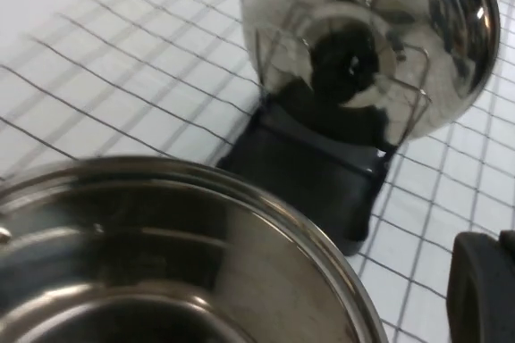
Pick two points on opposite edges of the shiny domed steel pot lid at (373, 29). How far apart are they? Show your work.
True span ~ 19.2 cm
Opposite edges: (245, 29), (499, 29)
Span in the image = 499 - 245 = 254 px
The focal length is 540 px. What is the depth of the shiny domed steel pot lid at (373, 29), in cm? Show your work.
Depth = focal length * true span / span in the image = 540 * 19.2 / 254 = 40.8 cm
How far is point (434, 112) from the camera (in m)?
0.42
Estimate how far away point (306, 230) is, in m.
0.31
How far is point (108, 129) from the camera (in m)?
0.48
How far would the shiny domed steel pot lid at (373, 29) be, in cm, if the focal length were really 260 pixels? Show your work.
Depth = focal length * true span / span in the image = 260 * 19.2 / 254 = 19.7 cm
